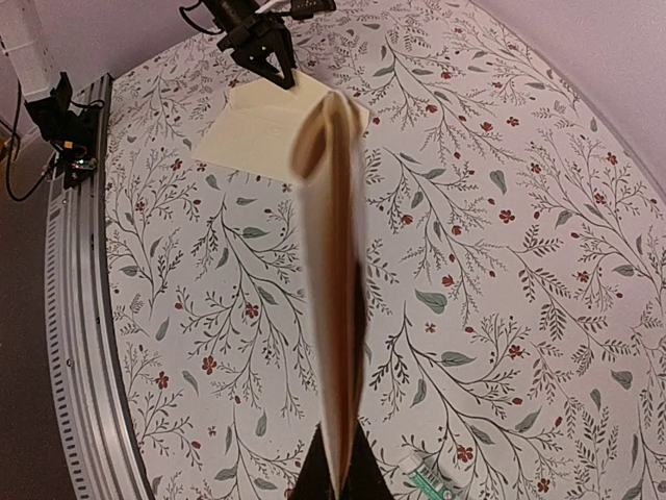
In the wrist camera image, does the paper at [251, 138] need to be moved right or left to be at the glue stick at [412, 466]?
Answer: right
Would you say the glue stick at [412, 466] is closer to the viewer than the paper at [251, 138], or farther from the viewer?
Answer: closer
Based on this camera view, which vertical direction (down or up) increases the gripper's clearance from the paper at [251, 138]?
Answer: down
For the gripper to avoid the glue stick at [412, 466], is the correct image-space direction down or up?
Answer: up
